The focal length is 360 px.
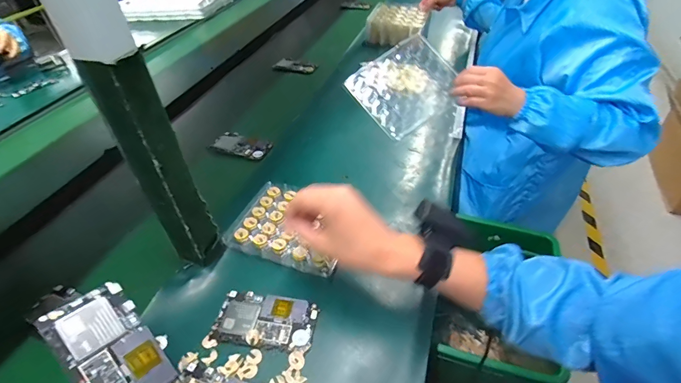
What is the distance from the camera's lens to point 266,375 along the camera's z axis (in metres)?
0.42

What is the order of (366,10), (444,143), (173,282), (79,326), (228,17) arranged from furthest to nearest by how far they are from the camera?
(228,17), (366,10), (444,143), (173,282), (79,326)

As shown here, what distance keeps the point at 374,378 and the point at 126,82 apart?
0.40 m

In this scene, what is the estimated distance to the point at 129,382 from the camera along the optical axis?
32.5 cm

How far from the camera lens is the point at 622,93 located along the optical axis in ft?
1.95

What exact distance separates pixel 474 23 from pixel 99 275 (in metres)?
1.12

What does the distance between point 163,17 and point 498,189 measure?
1397mm

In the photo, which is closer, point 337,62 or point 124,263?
point 124,263

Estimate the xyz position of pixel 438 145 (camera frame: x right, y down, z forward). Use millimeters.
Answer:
(204, -96, 758)

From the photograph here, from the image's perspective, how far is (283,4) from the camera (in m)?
1.69

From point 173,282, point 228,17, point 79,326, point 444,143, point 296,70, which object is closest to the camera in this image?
point 79,326

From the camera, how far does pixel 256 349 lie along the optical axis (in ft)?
1.45

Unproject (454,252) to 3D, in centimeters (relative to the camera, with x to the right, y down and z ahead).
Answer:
(13.1, 7.0, 41.8)

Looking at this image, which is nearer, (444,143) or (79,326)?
(79,326)

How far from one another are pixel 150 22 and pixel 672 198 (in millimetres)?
2312

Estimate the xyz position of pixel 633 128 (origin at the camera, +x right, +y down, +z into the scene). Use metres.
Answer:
(0.473, -0.102, 0.589)

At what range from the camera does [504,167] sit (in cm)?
83.9

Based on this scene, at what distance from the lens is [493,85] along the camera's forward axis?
22.87 inches

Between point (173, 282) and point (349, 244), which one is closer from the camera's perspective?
point (349, 244)

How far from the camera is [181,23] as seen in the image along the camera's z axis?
1.44m

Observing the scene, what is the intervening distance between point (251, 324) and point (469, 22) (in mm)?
1059

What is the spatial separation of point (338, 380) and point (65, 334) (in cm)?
27.1

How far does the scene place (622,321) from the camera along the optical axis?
302mm
